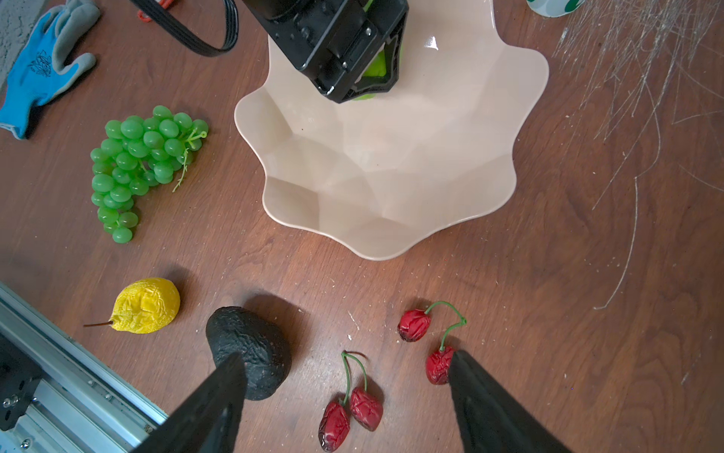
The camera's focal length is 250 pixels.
[request] If someone wants to set a spoon beside the avocado on the side opposite the gripper, which side, right or left, in the camera's view should they use?
[reply] left
[request] Which of left or right would make the claim 'the avocado isn't on the gripper's ___' the truth, judging by the camera view?
[reply] right
